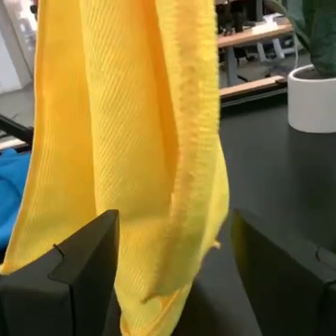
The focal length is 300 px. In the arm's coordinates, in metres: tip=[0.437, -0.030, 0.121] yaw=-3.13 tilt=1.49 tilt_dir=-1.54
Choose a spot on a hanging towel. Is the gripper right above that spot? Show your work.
Hanging towel: at (126, 122)
Spot straight below the gripper: (174, 220)
Offset right in the image ≈ -0.011 m
Offset up in the image ≈ 0.025 m
Image right, in the arm's axes = (cos(yaw), sin(yaw)) = (cos(-3.13), sin(-3.13)) = (-1.000, -0.012)
Image up, in the arm's axes = (-sin(yaw), cos(yaw)) = (0.012, -1.000)
Move = offset right * image right + offset up * image up = -0.011 * (-1.000, -0.012) + 0.025 * (0.012, -1.000) = (0.011, -0.025) m
Target = tip + move = (0.437, -0.030) + (0.011, -0.025) = (0.448, -0.055) m
Length of the move = sqrt(0.011^2 + (-0.025)^2) = 0.027 m
Lined up (within 0.02 m)? 0.027 >= 0.02, so no
